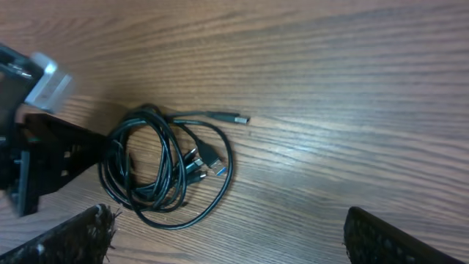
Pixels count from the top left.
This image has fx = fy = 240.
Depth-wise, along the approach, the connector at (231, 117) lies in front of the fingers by 173 mm.
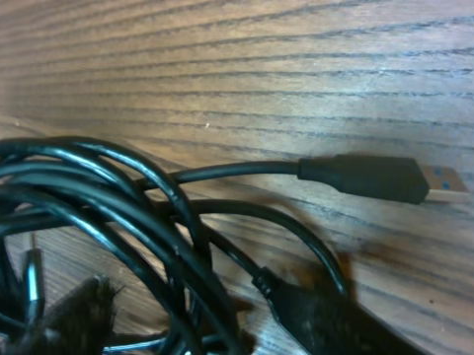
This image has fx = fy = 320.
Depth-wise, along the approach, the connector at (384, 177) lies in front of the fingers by 17 mm.
